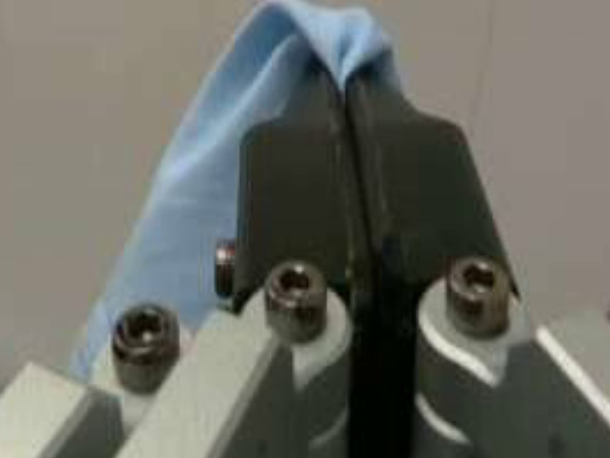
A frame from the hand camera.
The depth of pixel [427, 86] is 59cm.
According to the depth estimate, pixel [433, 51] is 58cm from the camera.
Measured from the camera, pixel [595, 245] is 54cm away.
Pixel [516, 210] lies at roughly 56cm from the camera.
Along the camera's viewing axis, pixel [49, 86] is 83cm out.
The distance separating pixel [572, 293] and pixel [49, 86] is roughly 58cm.
